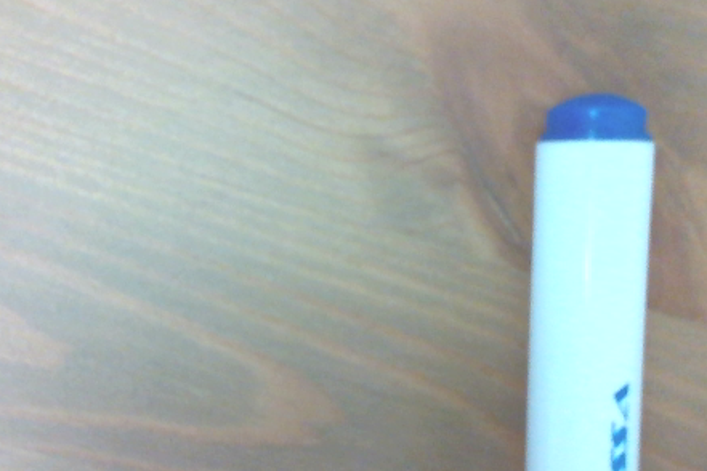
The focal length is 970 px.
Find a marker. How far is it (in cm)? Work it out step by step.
Position in the image: (595, 149)
Edge pixels: (530, 360), (642, 364)
Size in pixels = √((642 - 530)² + (364 - 360)²) = 112 px
Real size ≈ 1.4 cm
Distance = focal length × real size / size in pixels = 970 × 1.4 / 112 = 12.1 cm
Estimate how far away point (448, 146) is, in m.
0.141
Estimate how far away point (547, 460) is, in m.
0.130
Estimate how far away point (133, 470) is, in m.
0.142
